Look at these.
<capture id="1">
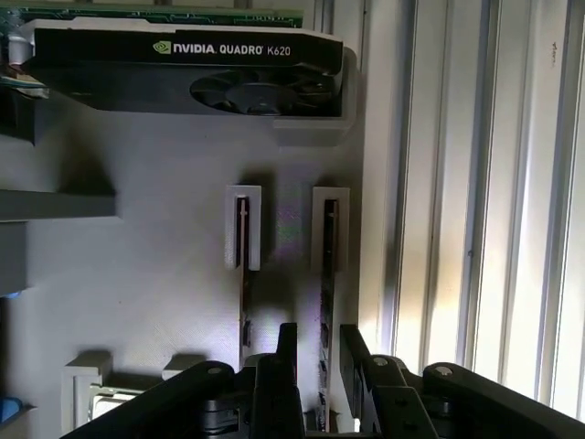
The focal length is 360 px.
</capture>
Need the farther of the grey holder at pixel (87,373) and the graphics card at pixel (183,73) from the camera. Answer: The grey holder lies farther out.
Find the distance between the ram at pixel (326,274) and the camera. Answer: 0.163 meters, roughly.
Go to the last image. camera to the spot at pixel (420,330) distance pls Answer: Roughly 0.177 meters.
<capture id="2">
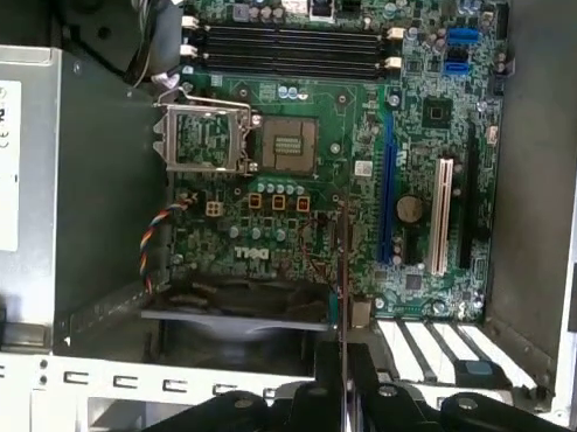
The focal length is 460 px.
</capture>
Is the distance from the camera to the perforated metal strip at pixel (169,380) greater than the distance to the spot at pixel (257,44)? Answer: No
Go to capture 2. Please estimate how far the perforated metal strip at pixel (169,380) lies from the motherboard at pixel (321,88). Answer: 0.234 meters
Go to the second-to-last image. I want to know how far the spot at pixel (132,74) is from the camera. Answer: 0.102 meters, roughly.
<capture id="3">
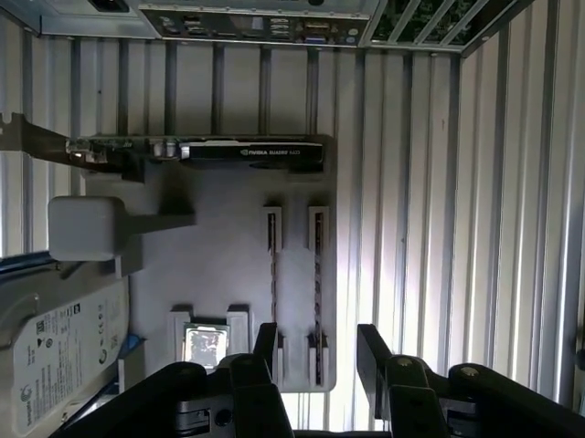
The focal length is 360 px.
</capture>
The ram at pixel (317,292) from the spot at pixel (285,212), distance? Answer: approx 0.071 meters
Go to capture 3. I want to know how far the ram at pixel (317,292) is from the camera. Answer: 0.299 meters.
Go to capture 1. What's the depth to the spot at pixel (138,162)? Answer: Around 0.169 meters.
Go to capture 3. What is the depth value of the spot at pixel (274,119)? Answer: 0.297 meters from the camera.
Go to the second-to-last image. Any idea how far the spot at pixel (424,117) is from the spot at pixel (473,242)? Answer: Roughly 0.102 meters in a straight line.
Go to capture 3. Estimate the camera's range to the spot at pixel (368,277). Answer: It's roughly 0.304 meters from the lens.
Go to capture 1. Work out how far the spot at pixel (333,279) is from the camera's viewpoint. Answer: I'd say 0.157 meters.
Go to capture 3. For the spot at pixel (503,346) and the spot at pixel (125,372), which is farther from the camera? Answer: The spot at pixel (503,346), by depth.
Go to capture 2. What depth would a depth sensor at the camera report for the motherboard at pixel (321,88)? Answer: About 0.348 meters from the camera.
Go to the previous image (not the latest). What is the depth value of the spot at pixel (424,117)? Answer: The depth is 0.342 meters.
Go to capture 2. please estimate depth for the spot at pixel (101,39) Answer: 0.367 meters.
